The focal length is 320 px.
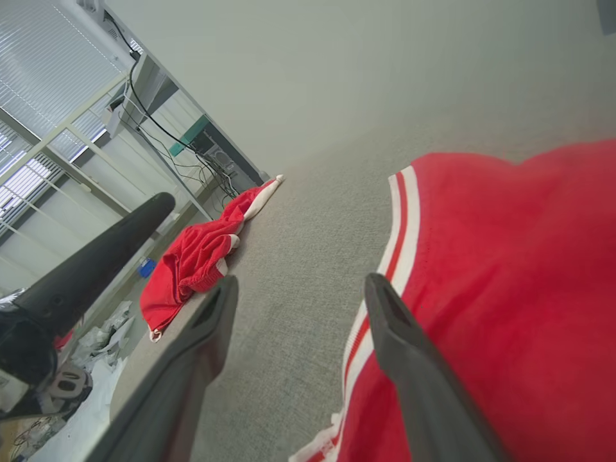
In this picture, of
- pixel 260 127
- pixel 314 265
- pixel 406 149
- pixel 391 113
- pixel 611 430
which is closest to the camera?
pixel 611 430

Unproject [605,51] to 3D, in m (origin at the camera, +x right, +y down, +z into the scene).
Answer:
(0.202, -0.123, 0.219)

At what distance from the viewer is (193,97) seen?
1.008 metres

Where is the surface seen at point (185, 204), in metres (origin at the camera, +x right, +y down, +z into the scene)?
(-1.042, -0.222, 2.664)

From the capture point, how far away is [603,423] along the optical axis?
0.078m

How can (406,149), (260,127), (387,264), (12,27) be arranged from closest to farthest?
(387,264) → (406,149) → (260,127) → (12,27)

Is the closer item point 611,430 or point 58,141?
point 611,430

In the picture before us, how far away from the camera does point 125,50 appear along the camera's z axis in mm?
1186

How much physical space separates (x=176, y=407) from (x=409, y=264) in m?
0.107

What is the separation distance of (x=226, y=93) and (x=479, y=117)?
0.826m

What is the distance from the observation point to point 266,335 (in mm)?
227

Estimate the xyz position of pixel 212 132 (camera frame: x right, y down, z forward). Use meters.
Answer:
(-0.506, -0.518, 1.699)

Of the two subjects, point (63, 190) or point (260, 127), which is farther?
point (63, 190)

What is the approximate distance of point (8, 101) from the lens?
2.028 metres

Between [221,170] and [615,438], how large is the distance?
1.904 metres

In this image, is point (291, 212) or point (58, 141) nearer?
point (291, 212)

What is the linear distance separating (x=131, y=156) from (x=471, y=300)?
2882 millimetres

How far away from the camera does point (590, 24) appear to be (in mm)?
441

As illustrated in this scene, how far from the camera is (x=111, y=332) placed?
1896 mm

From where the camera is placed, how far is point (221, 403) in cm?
21.2

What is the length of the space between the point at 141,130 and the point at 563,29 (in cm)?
172.5

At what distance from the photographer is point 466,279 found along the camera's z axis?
0.114 meters

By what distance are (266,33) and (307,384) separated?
2.491ft
